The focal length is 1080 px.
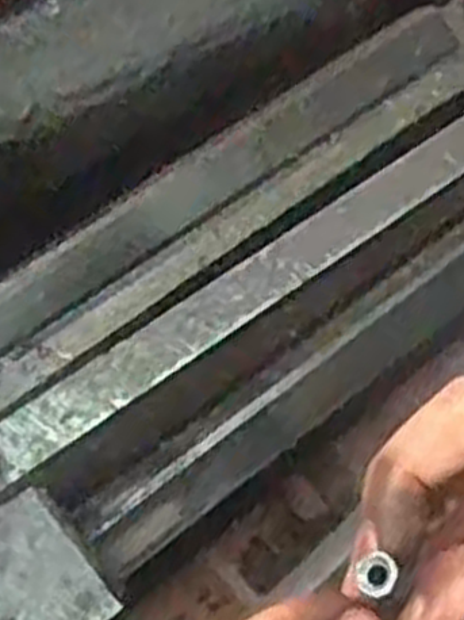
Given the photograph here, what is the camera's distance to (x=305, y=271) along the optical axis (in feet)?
1.498

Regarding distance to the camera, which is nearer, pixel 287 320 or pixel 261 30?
pixel 287 320

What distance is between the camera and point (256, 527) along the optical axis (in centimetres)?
55.0

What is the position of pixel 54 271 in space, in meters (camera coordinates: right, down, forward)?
(-0.078, -0.017, 0.488)

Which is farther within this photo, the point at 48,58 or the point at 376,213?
the point at 48,58

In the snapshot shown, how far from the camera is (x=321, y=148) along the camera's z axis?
0.537 m

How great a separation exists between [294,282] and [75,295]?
102mm

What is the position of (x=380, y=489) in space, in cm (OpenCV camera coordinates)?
(3.4, 4.0, 24.4)

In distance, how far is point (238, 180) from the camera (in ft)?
1.727

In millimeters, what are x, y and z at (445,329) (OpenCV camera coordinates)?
(115, 10, 577)

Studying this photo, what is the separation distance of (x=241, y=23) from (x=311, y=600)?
444 millimetres

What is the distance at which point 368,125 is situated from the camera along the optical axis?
544mm

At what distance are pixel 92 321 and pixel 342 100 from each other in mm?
171

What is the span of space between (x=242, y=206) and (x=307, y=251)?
0.073 meters

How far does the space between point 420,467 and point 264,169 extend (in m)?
0.306

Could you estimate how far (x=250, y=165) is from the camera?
0.529 meters

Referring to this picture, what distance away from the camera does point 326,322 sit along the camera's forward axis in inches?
18.77

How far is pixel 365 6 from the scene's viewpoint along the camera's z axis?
636 millimetres

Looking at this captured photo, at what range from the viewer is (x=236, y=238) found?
0.520m

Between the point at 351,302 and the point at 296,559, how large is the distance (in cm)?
14.8
